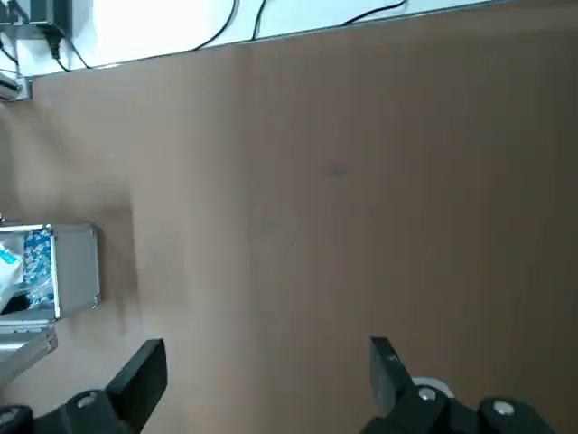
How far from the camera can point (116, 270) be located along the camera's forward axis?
67.8cm

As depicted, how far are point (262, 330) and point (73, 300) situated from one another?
33.3cm

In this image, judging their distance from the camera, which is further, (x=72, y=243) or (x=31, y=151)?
(x=31, y=151)

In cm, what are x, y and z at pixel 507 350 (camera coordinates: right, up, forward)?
(38.4, -23.4, 61.4)

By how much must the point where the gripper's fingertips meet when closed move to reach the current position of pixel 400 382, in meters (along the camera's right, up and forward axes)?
(0.042, 0.005, -0.050)

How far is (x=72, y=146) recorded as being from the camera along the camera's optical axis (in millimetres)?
684

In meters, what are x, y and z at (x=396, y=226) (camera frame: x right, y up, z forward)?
(0.192, -0.014, 0.630)

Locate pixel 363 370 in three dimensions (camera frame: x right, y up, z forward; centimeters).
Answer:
(13.4, -27.8, 63.8)

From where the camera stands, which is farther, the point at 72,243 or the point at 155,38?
the point at 155,38

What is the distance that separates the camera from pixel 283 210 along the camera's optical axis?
64.8cm

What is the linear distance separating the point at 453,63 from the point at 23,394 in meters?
1.042

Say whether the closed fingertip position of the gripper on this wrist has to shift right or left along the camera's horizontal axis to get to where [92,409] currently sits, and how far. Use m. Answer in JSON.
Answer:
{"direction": "left", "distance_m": 0.044}

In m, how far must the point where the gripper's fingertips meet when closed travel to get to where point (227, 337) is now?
0.544

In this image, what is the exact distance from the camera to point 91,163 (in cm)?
68.1

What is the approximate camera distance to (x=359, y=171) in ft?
2.083

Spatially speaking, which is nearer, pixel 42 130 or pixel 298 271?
pixel 298 271

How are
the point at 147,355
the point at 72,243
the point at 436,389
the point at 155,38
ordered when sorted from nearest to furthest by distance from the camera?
the point at 436,389, the point at 147,355, the point at 72,243, the point at 155,38

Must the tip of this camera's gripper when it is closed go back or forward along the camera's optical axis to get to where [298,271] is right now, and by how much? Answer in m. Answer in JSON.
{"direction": "forward", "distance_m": 0.491}

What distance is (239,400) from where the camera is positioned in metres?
0.659

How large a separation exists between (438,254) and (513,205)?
15.5 cm

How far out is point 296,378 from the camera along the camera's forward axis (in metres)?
0.649

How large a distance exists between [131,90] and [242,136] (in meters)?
0.238

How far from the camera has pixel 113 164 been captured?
67.7 centimetres

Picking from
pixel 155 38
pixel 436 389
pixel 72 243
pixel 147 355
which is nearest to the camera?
pixel 436 389

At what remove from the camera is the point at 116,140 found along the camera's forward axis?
0.675m

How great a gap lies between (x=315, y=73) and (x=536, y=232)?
484mm

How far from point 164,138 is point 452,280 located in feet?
1.944
